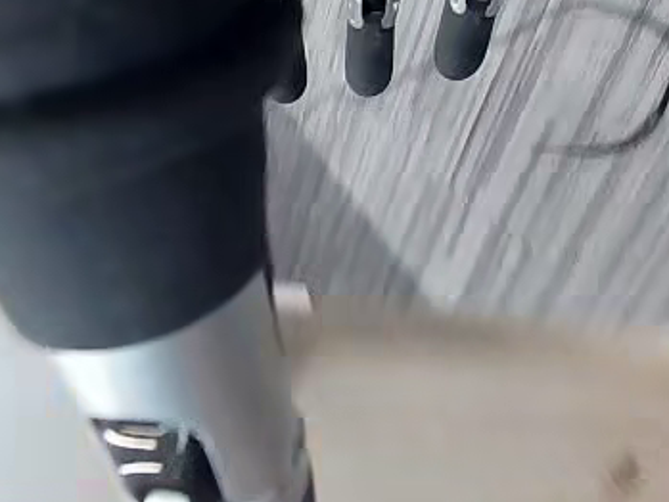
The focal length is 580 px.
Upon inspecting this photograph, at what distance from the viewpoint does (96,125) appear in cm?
5.1

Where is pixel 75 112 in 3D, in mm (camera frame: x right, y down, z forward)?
(-23, -13, 50)

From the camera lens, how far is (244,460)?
0.271 feet

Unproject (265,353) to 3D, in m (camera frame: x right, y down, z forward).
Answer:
(-0.010, 0.014, 0.081)

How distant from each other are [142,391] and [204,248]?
0.068ft

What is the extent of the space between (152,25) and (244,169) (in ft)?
0.059

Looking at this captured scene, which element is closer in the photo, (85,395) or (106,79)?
(106,79)

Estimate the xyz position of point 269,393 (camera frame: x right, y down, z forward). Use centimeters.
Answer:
(-0.9, 2.0, 8.4)

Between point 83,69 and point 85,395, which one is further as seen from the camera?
point 85,395

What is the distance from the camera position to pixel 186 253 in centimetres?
6.3

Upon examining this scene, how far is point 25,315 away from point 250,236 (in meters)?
0.026

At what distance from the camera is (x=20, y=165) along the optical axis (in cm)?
5.1

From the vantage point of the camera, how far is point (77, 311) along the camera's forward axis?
0.063 meters

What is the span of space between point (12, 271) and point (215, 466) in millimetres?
39

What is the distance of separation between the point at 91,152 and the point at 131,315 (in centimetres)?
2.0

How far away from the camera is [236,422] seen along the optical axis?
7.9 cm

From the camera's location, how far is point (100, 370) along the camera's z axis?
0.068 metres

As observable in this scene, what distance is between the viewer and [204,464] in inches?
3.13

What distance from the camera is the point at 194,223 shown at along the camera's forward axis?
61 millimetres
